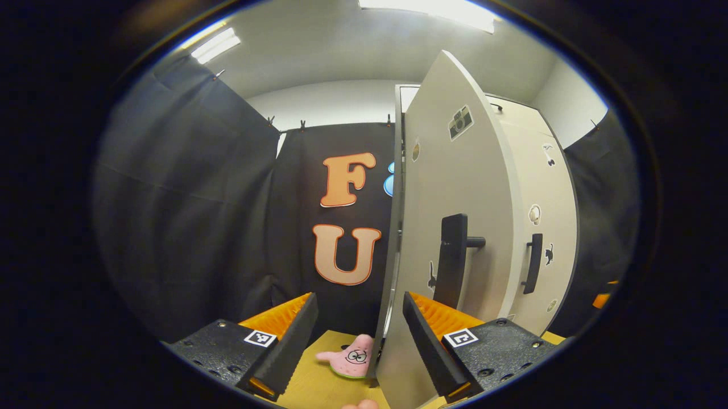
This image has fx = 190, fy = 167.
Find the distance between pixel (307, 269) and the camera.
Answer:
Approximately 77.5 cm.
Given 80 cm, is pixel (351, 111) nearer the camera than that?
Answer:
No.
What is the distance between pixel (307, 269) and pixel (385, 161), measured point to point?
Answer:
Approximately 67.2 cm.
Check: pixel (327, 106) nearer than 100 cm to camera?
Answer:
No.
Using depth, how far is pixel (339, 250) from pixel (343, 117)?
Answer:
Approximately 149.8 cm.
